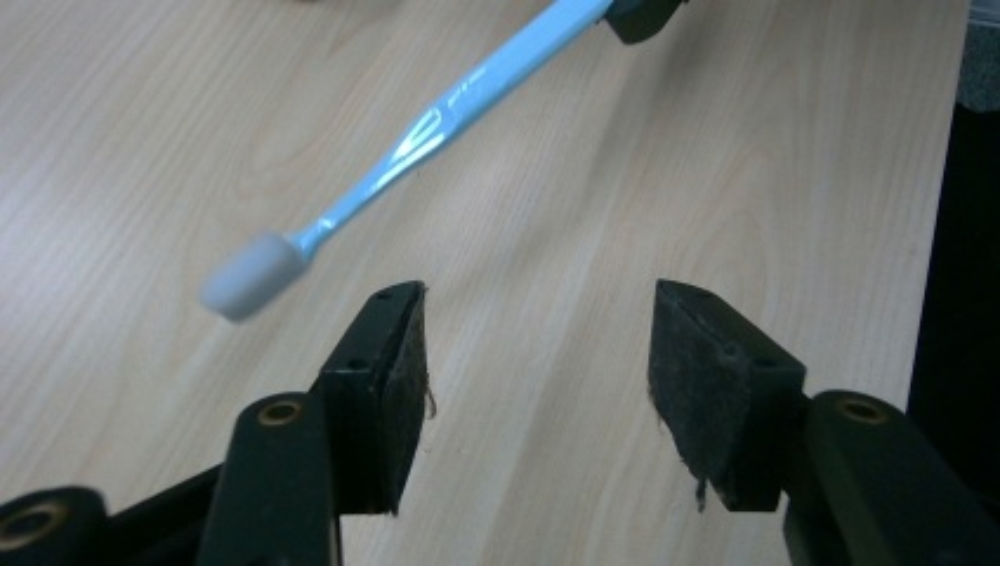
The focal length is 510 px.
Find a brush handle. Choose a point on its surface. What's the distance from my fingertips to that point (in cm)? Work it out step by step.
Where the fingertips would meet: at (543, 316), depth ≈ 11.4 cm
Brush handle: at (494, 69), depth ≈ 15.3 cm
Forward = object depth - fingertip depth = 15.3 - 11.4 = 3.9 cm
Right of the fingertips ≈ -1.1 cm
Down from the fingertips ≈ -7.1 cm
Total distance = √(forward² + right² + down²) = √(3.9² + (-1.1)² + (-7.1)²) = 8.2 cm
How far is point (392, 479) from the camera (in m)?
0.074
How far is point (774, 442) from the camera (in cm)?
7.1
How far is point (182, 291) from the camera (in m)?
0.204
